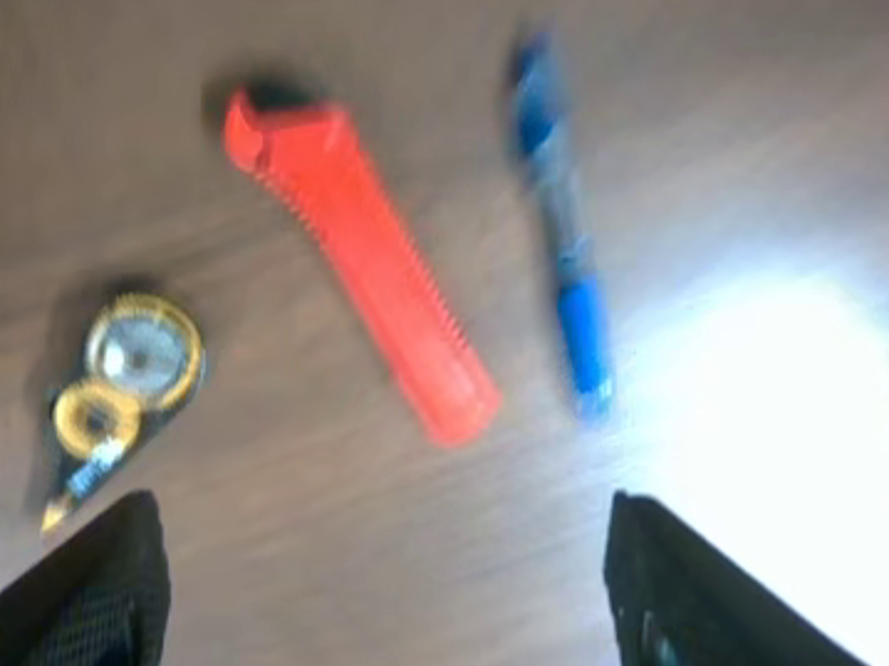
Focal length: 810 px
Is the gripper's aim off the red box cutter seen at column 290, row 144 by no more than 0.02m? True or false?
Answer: False.
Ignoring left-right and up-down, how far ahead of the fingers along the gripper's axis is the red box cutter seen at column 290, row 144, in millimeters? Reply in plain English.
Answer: Only counting the approach direction, the red box cutter seen at column 290, row 144 is forward of the fingertip plane by 189mm.
